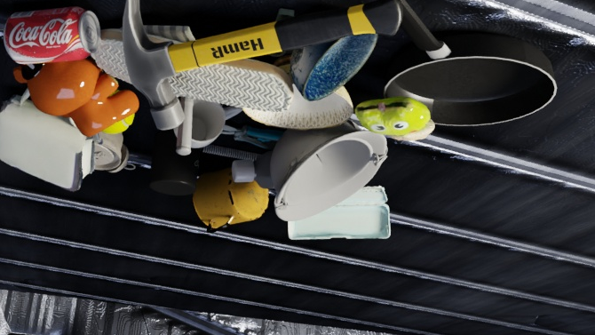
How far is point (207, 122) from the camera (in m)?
1.169
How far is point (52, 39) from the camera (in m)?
0.953
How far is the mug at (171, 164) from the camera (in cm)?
136.0
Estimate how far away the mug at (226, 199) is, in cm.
140.0
